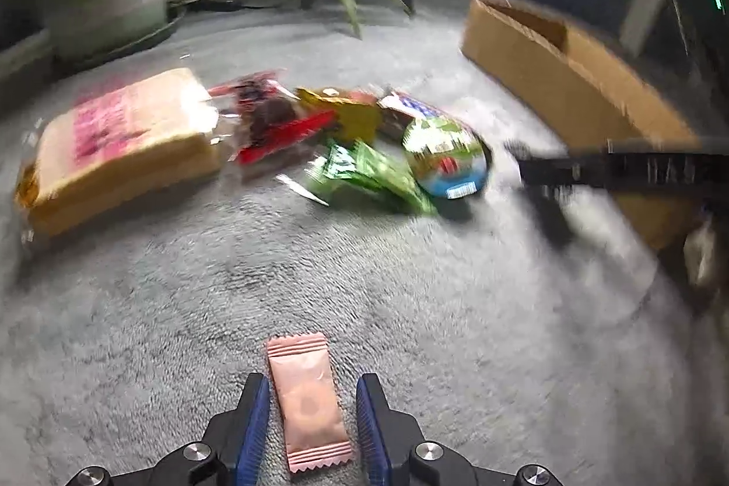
(1) Tell me the distance from the camera to the pink sachet.
(A) 23.6 centimeters
(B) 11.8 centimeters
(C) 5.9 centimeters
Solution: (B)
(2) Ignore everything else; how wide is the pink sachet?
(A) 4.1 centimeters
(B) 2.0 centimeters
Solution: (B)
